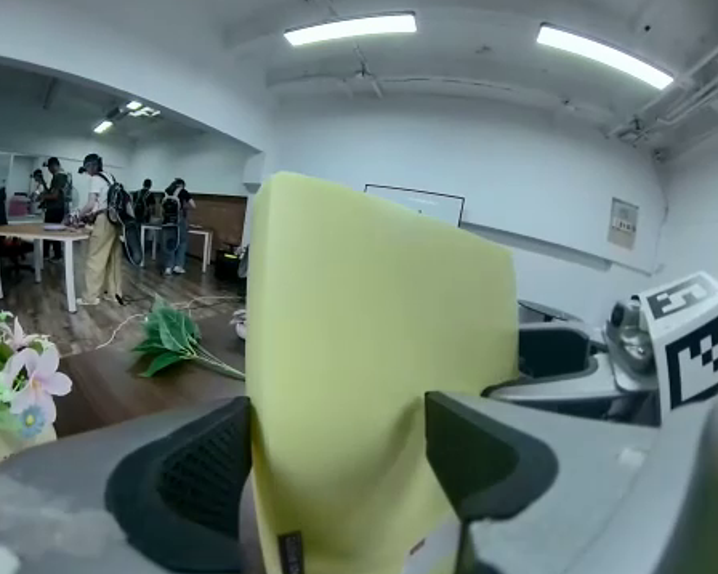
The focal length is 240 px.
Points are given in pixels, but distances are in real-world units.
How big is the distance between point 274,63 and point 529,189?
3676 millimetres

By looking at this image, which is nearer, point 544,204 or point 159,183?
point 544,204

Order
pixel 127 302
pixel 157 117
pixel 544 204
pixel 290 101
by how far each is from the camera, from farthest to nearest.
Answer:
pixel 157 117, pixel 290 101, pixel 544 204, pixel 127 302

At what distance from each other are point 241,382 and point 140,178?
7.19 meters

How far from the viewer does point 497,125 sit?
238.6 cm

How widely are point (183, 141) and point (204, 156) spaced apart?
0.93 meters

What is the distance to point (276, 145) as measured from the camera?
3.27 metres

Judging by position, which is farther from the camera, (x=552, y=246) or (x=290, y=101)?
(x=290, y=101)

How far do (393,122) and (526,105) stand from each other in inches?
66.65

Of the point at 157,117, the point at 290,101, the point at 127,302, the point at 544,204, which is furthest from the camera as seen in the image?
the point at 157,117

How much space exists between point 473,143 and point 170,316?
3276 millimetres

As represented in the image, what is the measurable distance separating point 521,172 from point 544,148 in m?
0.44

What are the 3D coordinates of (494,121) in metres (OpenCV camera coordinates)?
(1.680, -1.969, 2.386)

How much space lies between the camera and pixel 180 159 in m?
3.94

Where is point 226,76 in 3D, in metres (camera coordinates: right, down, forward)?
(-1.608, -2.662, 2.147)

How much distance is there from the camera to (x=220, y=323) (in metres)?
0.60

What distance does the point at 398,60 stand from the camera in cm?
215.5

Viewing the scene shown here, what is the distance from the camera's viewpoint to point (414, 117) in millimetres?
2655

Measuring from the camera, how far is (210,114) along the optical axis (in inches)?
86.54

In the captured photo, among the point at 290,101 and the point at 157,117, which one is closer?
the point at 290,101

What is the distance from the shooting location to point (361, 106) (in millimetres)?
2812

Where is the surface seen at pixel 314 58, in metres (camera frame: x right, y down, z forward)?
(-0.497, -2.924, 2.324)

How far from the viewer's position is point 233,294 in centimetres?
295.9
